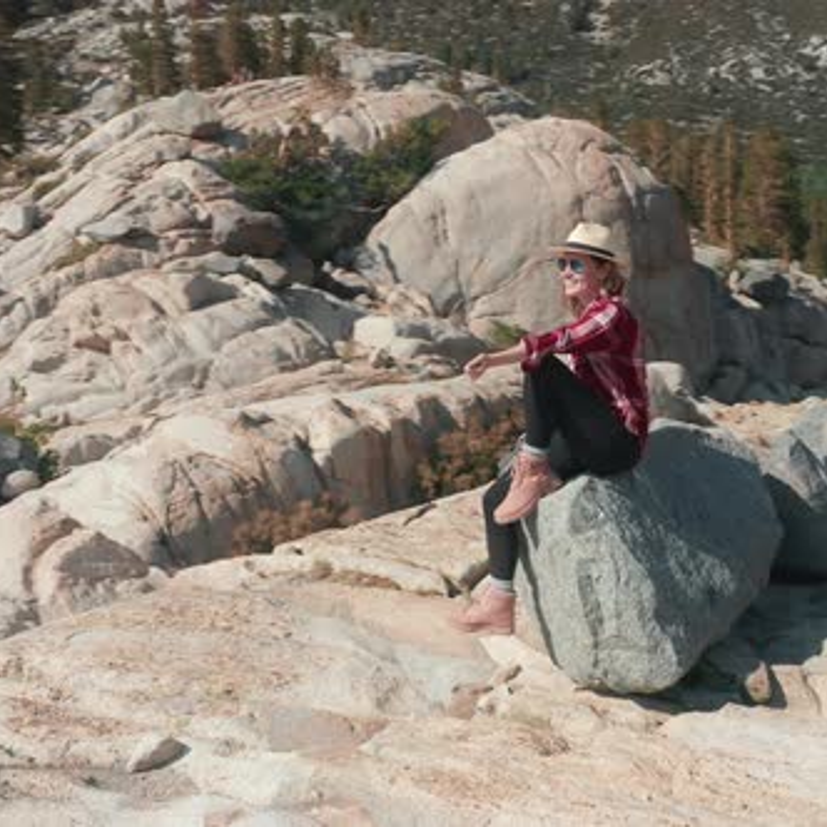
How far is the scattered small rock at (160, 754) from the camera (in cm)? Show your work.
Edges: (125, 770), (186, 744)
Real size ≈ 35.6 cm
Apparent size = sqrt((186 - 125)^2 + (770 - 744)^2) = 66 px
Focal length ≈ 1050 px
Distance from the camera = focal length * real size / apparent size = 1050 * 35.6 / 66 = 566.4 cm
